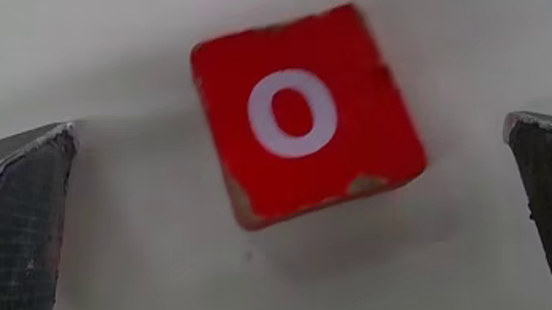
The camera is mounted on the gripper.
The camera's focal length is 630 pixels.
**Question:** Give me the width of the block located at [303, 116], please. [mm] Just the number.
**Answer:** 30

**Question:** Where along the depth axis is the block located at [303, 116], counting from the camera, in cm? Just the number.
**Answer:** 9.7

